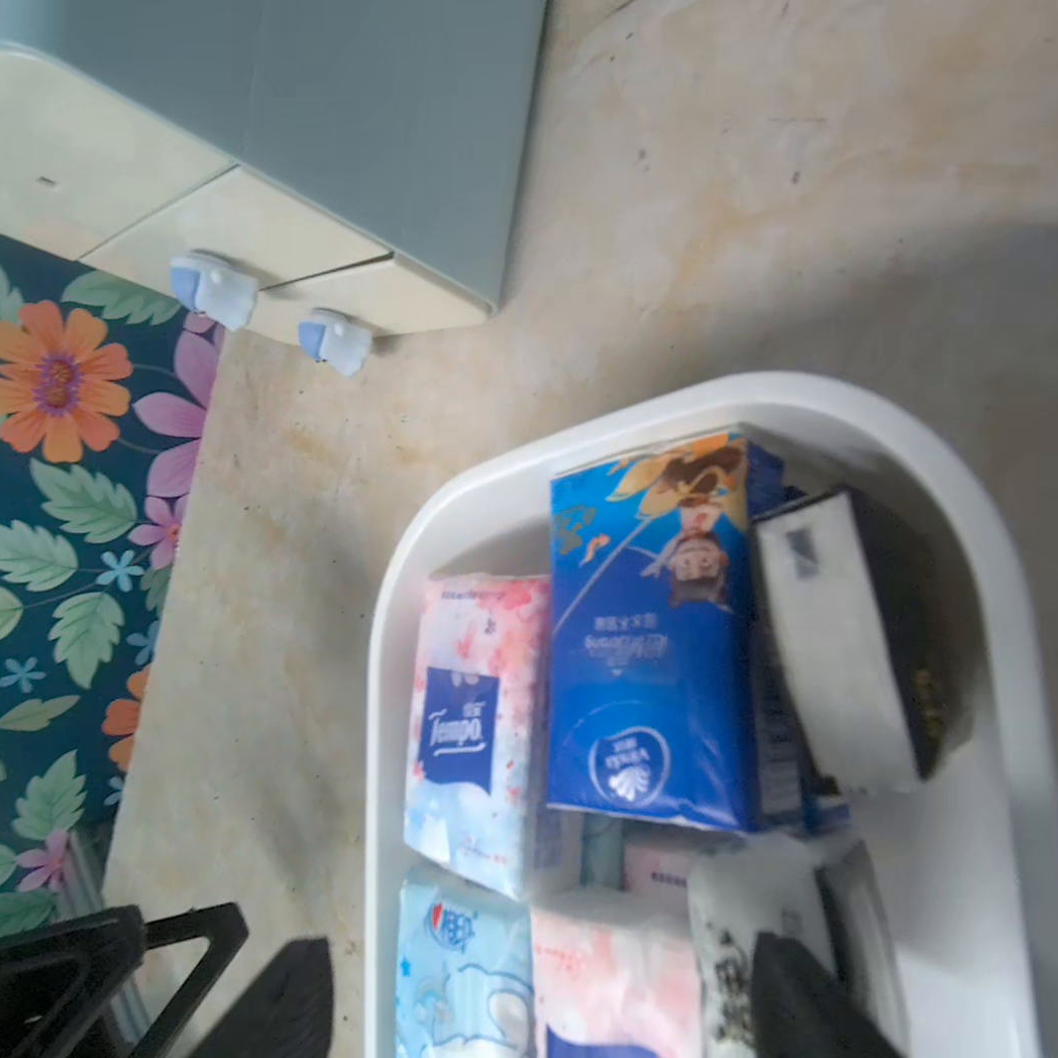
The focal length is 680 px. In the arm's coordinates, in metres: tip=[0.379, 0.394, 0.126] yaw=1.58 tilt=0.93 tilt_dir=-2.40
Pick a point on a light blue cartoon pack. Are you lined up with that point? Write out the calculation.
Light blue cartoon pack: at (465, 1041)
Going straight down, the gripper lands at: (680, 915)
Error right in the picture ≈ -0.058 m
Error up in the picture ≈ -0.036 m
Picture right, in the arm's axes = (cos(yaw), sin(yaw)) = (cos(1.58), sin(1.58)) = (-0.009, 1.000)
Picture up, in the arm's axes = (-sin(yaw), cos(yaw)) = (-1.000, -0.009)
Move = error right × picture right + error up × picture up = -0.058 × (-0.009, 1.000) + (-0.036) × (-1.000, -0.009) = (0.037, -0.058) m
New position = tip + move = (0.379, 0.394) + (0.037, -0.058) = (0.416, 0.336) m
Length of the move = √(0.037² + (-0.058)²) = 0.069 m
Lined up (within 0.02 m)? 0.069 ≥ 0.02, so no
